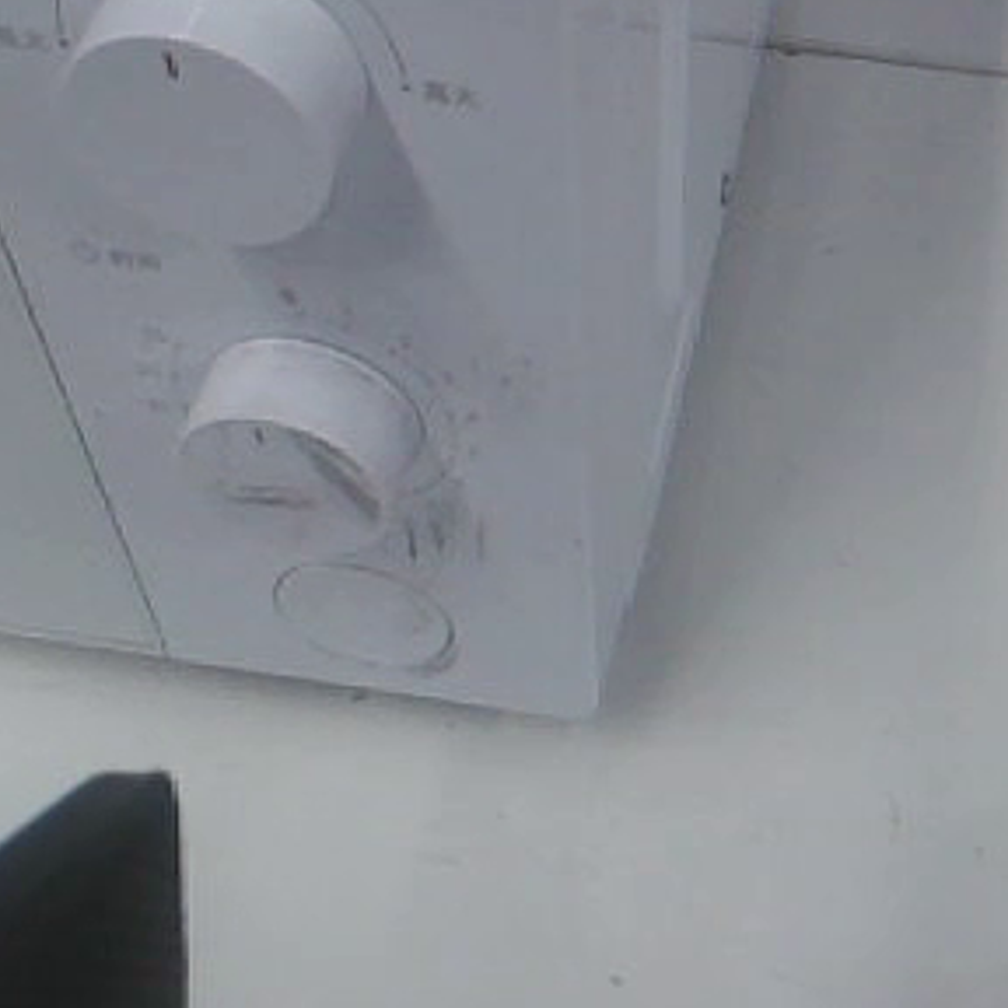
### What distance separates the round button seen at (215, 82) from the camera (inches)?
8.8 in

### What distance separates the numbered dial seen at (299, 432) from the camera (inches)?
10.9 in

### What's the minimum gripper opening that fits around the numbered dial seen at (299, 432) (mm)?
35 mm

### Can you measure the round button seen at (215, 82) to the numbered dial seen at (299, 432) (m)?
0.069 m

